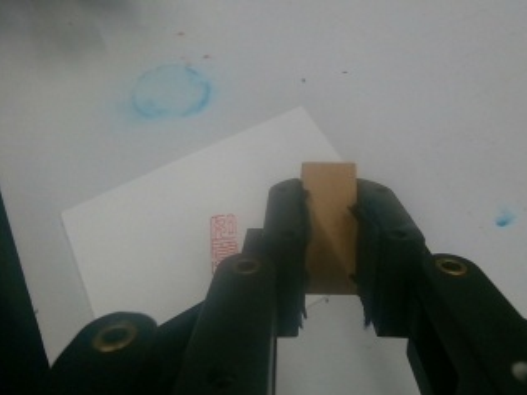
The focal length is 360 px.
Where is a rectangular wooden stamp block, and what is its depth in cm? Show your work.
Pixel: (329, 219)
Edges: (329, 162), (329, 294)
Size in pixels = 294 − 162 = 132 px
Physical size ≈ 3.7 cm
Distance from the camera = focal length × physical size ÷ size in pixels = 360 × 3.7 ÷ 132 = 10.1 cm
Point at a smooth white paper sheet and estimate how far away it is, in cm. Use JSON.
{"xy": [162, 225], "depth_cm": 18.6}
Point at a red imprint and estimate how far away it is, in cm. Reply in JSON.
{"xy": [222, 242], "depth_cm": 18.4}
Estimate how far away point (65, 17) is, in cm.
25.2
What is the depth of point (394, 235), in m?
0.078
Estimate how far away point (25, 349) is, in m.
0.160
